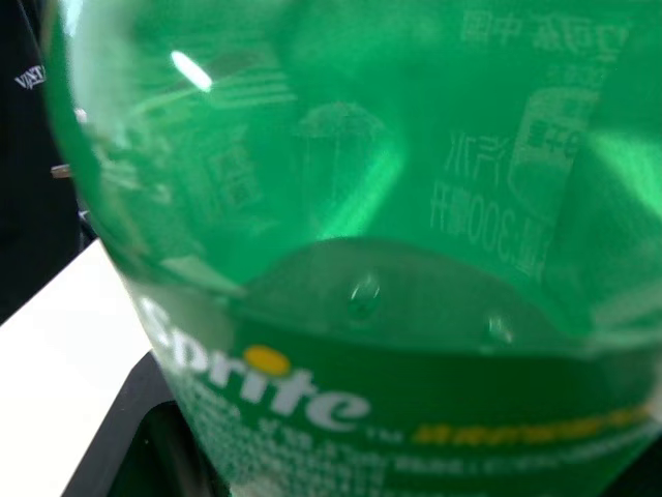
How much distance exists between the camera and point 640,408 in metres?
0.062

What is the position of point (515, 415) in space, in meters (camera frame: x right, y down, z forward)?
(0.020, 0.018, 0.044)

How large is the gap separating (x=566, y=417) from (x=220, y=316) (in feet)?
0.161

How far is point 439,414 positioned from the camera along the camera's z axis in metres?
0.042

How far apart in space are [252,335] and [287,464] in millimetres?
16

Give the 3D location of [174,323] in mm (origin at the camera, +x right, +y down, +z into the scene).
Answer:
(-25, 12, 66)

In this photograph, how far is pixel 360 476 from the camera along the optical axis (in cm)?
4.7

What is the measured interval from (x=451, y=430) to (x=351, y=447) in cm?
1.1

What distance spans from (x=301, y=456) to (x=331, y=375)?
0.037 feet

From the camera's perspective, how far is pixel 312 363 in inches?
1.86

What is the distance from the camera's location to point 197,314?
0.068 m

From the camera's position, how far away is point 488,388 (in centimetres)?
4.4

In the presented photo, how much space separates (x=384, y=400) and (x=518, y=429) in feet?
0.050

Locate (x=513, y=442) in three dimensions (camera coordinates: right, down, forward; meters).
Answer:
(0.020, 0.021, 0.044)

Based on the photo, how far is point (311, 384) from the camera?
0.045 metres

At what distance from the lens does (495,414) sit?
43 millimetres

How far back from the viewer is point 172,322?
0.204 feet
